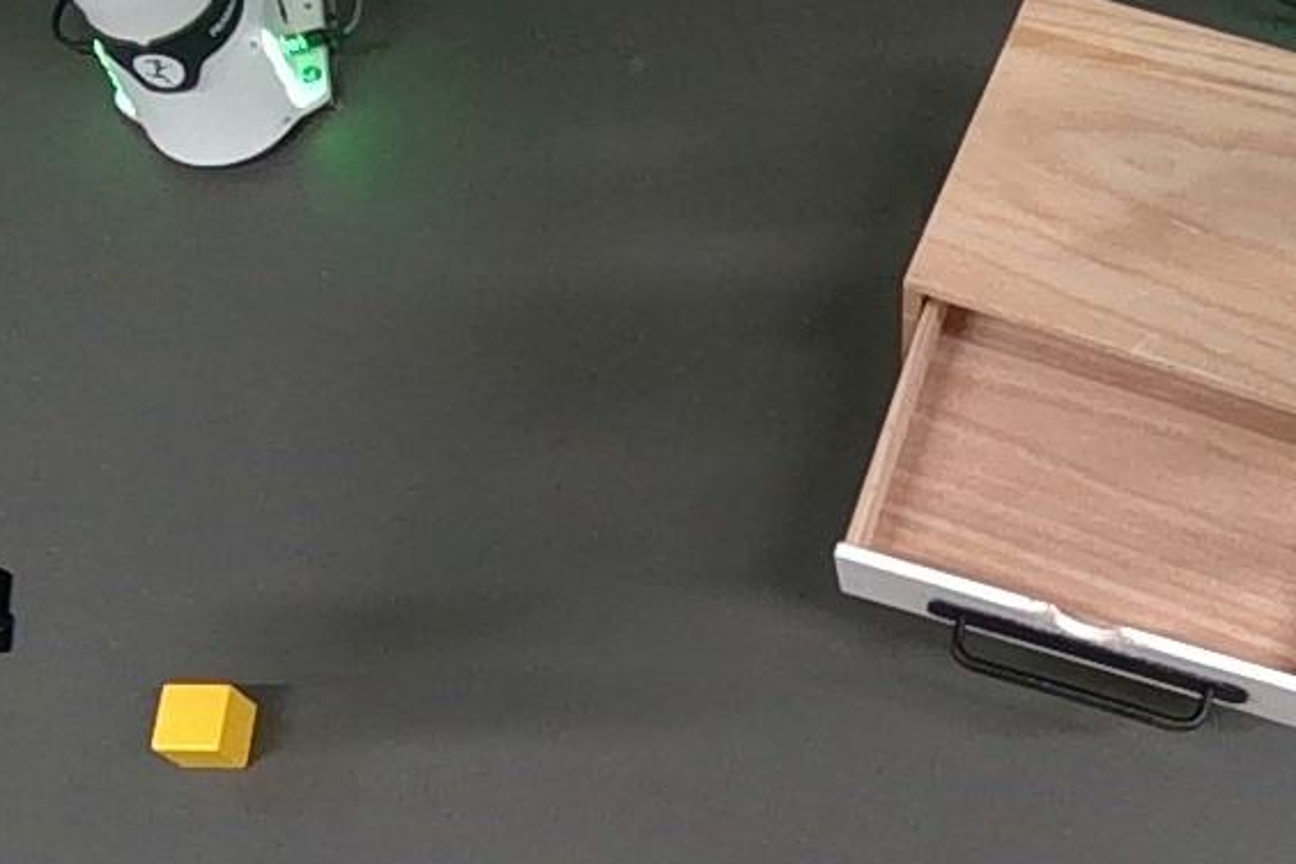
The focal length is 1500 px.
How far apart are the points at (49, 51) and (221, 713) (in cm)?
66.3
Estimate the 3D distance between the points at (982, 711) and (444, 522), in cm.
43.1
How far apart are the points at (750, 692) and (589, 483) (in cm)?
21.1
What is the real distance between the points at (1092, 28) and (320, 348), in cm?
63.9
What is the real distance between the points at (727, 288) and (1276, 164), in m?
0.435
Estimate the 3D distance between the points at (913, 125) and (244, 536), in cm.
62.9
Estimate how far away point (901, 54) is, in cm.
126.5
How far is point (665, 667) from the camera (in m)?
1.098
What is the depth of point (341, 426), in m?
1.174
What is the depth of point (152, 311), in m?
1.218
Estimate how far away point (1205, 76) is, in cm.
100.0
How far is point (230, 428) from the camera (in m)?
1.178
